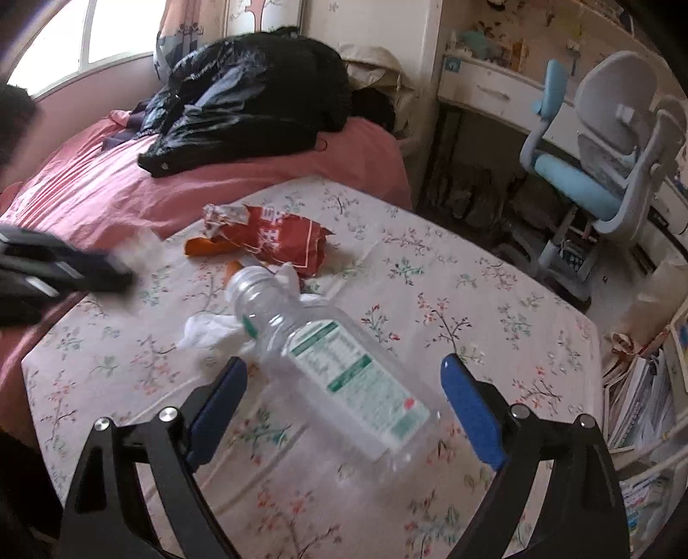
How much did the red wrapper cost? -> Can't tell from the photo.
Which object, the surface at [362, 145] or the surface at [423, 212], has more distance to the camera? -> The surface at [423, 212] lies farther out.
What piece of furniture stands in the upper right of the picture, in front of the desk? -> It is a swivel chair with a blue seat.
Compare the surface at [477, 403] with the plastic bottle at [335, 366]: which one is closer to the camera? -> Going with the surface at [477, 403].
What's the z-distance of the surface at [472, 122] from the camera? -> Close to 1109 millimetres.
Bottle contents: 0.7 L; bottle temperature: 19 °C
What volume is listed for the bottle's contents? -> 0.7 L
Depth estimate for the bed at [495, 301], please. -> Roughly 244 millimetres from the viewpoint.
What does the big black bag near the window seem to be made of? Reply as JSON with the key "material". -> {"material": "plastic"}
